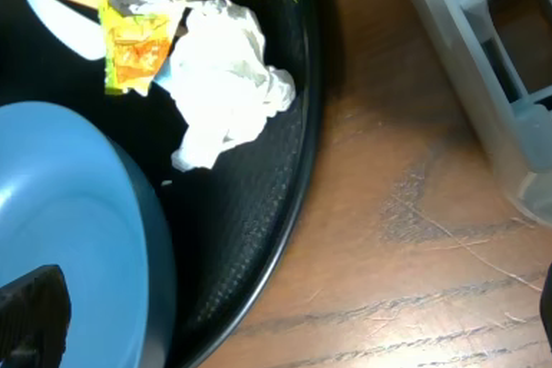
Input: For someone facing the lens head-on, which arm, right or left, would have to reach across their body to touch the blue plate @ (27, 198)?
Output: Left.
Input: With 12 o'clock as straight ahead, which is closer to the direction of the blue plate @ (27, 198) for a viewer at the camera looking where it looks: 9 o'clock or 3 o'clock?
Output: 9 o'clock.
